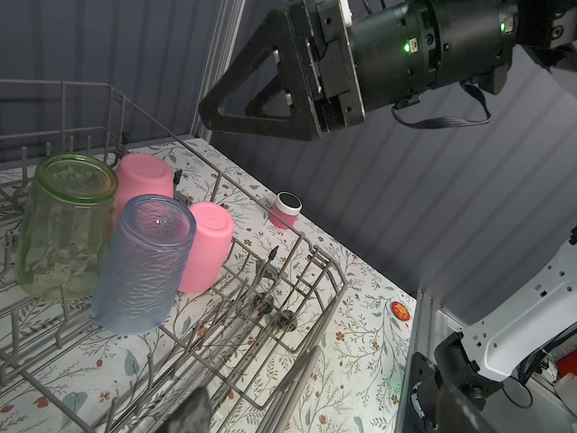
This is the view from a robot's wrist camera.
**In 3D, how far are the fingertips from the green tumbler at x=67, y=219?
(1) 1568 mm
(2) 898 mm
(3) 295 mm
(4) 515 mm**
3

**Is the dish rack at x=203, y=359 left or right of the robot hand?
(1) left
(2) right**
1

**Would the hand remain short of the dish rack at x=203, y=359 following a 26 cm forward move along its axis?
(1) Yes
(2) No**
2

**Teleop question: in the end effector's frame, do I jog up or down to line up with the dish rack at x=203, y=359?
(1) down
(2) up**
1

